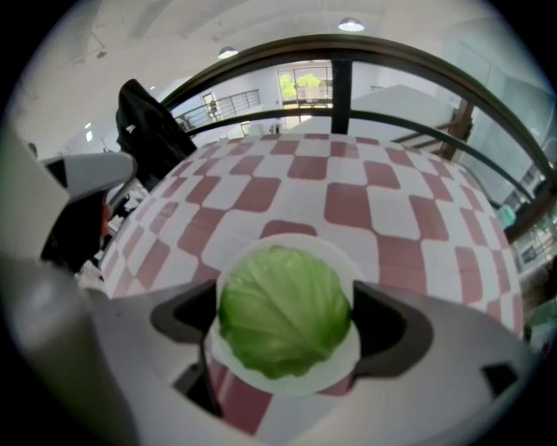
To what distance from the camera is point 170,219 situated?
0.215 m

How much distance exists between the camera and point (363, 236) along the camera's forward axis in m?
0.143

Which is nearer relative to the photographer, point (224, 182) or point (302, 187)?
point (302, 187)

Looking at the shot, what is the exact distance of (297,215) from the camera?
6.92 inches

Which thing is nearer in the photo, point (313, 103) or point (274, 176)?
point (274, 176)

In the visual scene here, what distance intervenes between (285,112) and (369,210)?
0.446 m

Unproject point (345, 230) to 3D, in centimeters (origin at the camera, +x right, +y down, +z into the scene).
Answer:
(8.0, 1.3, 15.2)

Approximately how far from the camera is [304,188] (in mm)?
204

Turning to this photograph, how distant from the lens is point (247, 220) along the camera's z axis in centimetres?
18.2

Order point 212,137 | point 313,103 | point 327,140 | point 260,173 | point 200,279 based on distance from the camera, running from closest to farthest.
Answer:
point 200,279 < point 260,173 < point 327,140 < point 212,137 < point 313,103

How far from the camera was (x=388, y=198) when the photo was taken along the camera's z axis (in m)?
0.167

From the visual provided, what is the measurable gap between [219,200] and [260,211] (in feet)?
0.284

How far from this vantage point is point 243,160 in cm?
29.0

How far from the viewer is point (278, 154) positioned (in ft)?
0.919

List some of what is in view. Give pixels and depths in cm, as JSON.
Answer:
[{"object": "cabbage", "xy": [283, 313], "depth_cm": 6.9}]

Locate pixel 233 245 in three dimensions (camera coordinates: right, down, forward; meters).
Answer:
(-0.062, 0.033, 0.162)

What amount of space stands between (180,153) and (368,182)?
0.636m

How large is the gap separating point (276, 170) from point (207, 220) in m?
0.154
